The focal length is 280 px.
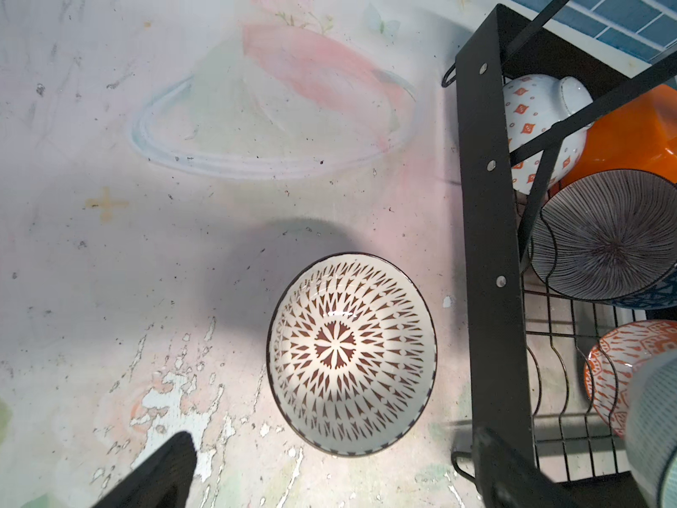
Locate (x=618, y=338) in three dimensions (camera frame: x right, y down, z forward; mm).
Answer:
(293, 82, 299)

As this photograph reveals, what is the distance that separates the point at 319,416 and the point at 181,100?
0.247 meters

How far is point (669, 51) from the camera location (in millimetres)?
589

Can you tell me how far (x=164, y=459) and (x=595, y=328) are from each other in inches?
17.42

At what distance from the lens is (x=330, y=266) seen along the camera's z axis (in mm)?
189

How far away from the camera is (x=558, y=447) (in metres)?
0.282

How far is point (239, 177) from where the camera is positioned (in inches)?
9.25

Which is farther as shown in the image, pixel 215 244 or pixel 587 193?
pixel 587 193

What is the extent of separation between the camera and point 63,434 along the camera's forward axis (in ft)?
0.518

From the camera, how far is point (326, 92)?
11.30 inches

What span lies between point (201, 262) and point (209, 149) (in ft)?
0.285

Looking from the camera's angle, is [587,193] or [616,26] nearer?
[587,193]

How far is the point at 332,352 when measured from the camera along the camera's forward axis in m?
0.214

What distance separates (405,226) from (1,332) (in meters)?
0.299

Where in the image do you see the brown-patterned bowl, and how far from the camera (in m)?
(351, 352), 0.218 m

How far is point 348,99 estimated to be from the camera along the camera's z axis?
0.966 ft

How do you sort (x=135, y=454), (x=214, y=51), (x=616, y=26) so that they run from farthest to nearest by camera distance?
1. (x=616, y=26)
2. (x=214, y=51)
3. (x=135, y=454)

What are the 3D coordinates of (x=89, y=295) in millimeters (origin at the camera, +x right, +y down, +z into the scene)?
(-162, 25, 180)
